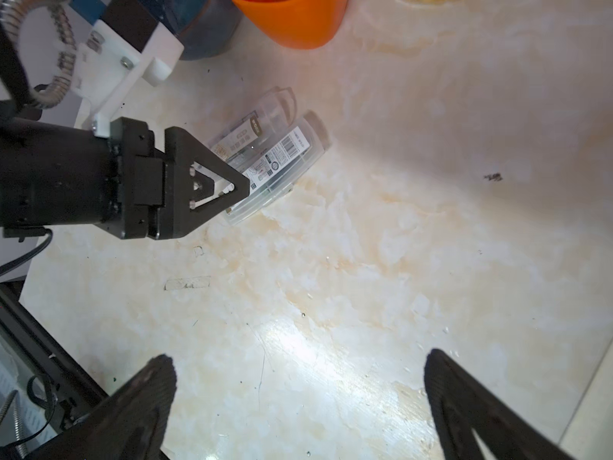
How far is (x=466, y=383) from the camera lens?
0.264 feet

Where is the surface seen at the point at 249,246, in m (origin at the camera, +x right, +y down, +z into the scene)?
(-0.064, 0.016, 0.285)

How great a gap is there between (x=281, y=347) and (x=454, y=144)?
0.810 ft

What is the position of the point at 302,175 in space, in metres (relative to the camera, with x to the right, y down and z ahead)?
(-0.004, -0.053, 0.266)

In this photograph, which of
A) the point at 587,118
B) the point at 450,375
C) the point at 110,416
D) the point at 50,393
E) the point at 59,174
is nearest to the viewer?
the point at 110,416

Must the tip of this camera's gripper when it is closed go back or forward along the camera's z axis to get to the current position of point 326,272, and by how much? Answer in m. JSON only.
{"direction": "forward", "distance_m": 0.163}

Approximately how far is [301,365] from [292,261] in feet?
0.32

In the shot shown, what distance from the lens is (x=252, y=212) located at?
275 millimetres

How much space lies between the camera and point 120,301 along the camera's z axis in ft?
1.11

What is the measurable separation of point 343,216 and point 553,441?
8.92 inches

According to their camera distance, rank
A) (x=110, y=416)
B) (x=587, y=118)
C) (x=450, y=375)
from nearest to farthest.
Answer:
(x=110, y=416), (x=450, y=375), (x=587, y=118)

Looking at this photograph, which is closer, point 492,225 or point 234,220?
point 492,225

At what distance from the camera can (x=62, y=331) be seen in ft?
1.21

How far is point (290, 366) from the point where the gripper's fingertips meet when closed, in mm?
189

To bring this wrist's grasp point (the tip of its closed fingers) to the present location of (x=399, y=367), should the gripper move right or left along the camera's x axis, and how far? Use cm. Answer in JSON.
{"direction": "right", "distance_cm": 8.5}

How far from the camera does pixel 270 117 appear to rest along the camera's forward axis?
27.2cm

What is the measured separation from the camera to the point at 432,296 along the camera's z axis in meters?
0.23

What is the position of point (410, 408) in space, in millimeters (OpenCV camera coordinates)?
(91, 146, 234)

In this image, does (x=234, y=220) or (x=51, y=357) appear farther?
(x=51, y=357)

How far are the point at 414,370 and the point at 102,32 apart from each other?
331 millimetres

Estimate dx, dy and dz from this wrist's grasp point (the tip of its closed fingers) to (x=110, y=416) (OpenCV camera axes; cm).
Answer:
(-4.9, -0.3, -3.0)

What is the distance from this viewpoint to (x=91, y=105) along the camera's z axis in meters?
0.16

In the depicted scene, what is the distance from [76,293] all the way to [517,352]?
522 millimetres

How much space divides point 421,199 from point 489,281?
0.08 meters

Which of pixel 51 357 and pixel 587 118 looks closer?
pixel 587 118

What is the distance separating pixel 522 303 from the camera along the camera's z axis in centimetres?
21.4

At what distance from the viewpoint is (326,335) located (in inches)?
10.14
